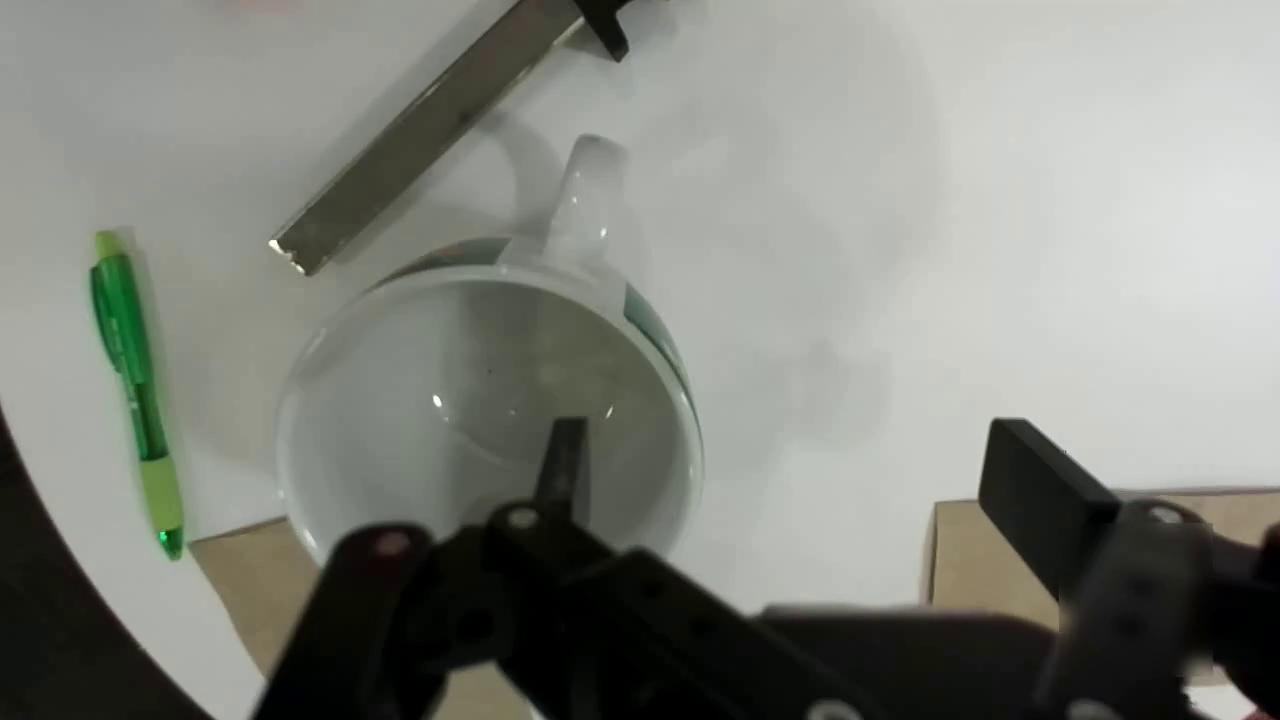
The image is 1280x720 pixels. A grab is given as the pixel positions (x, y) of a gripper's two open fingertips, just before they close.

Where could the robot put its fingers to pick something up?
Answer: [[112, 414], [187, 412]]

